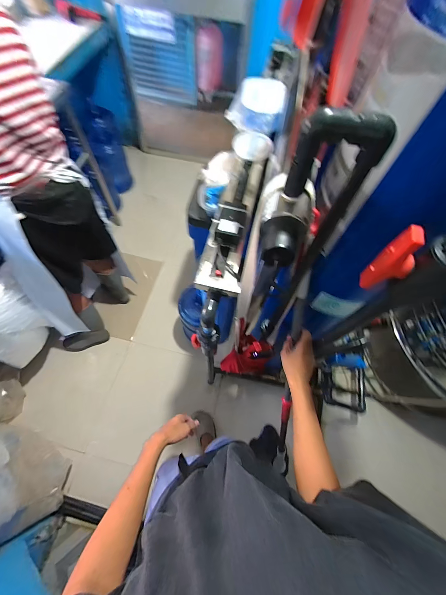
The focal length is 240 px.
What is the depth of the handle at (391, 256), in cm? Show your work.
Edges: (363, 289), (423, 228)
Real size ≈ 10.7 cm
Size in pixels = √((423 - 363)² + (289 - 228)²) = 86 px
Distance = focal length × real size / size in pixels = 240 × 10.7 / 86 = 29.9 cm
